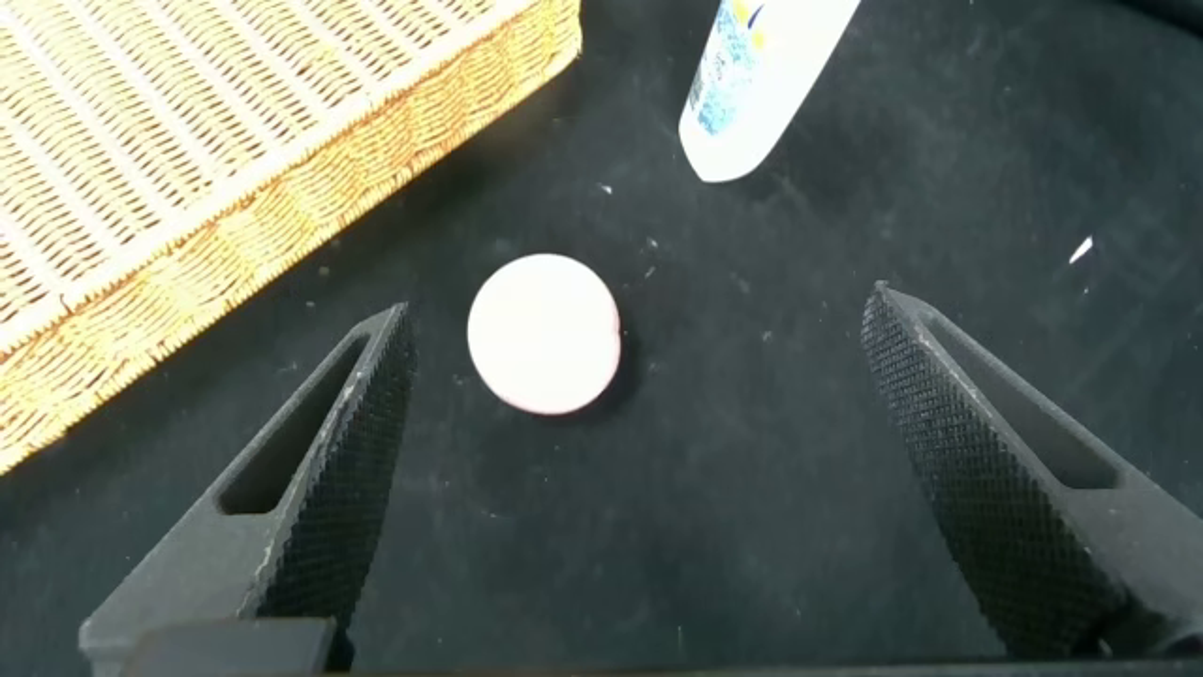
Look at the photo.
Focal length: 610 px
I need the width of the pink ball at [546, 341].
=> 63 millimetres
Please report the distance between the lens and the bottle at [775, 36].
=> 225 millimetres
